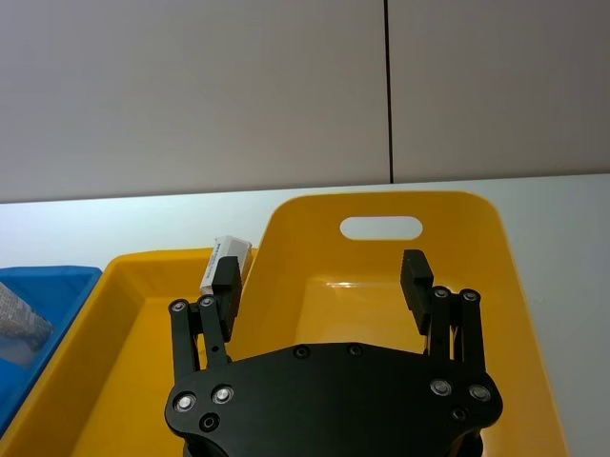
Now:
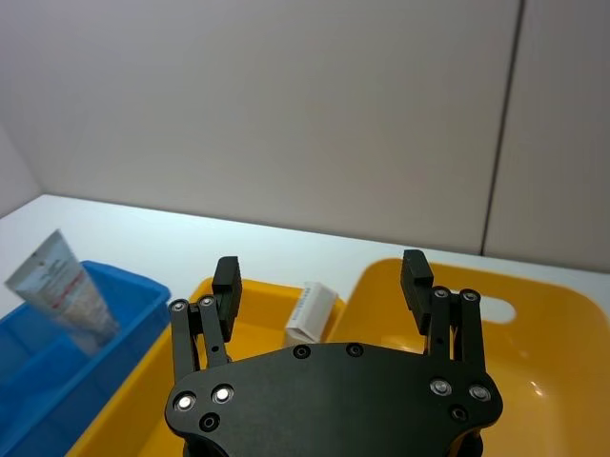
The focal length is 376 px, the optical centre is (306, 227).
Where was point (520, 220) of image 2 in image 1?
[418, 141]
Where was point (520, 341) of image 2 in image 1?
[430, 252]
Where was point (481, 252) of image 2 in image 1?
[391, 180]
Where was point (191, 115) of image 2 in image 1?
[55, 81]
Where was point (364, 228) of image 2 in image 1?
[274, 176]
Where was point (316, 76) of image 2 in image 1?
[188, 16]
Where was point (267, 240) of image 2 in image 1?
[176, 207]
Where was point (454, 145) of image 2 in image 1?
[344, 74]
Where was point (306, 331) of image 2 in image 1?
hidden
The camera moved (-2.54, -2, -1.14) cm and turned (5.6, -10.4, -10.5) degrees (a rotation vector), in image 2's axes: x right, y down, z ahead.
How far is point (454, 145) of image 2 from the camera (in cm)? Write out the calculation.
Match in image 1: (344, 74)
Lens distortion: small
With the camera's turn undone = (344, 74) rotated by (-5.6, 10.4, 10.5) degrees = (437, 126)
Shift in y = 126 - 145 = -19 px
Pixels from centre = 126 - 227 = -101 px
Depth = (focal length * move down - pixels from centre * move ahead) / shift = (376 * (-2) - (-101) * (-1.14)) / (-19) = (-752 - 115.14) / (-19) = -867.14 / (-19) = 45.6 cm
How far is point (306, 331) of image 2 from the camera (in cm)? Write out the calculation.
Match in image 1: hidden, so can't triangulate
Depth by eye: about 33.0 cm
